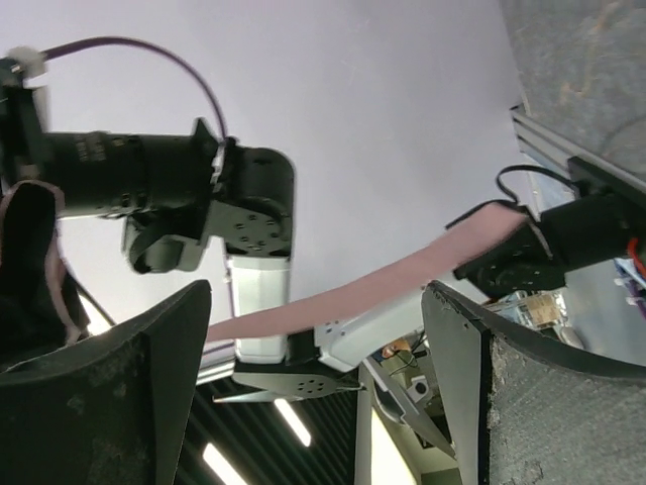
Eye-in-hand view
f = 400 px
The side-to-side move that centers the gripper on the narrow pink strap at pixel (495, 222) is 16.3 centimetres to the right.
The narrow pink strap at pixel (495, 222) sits 36.0 centimetres from the camera.
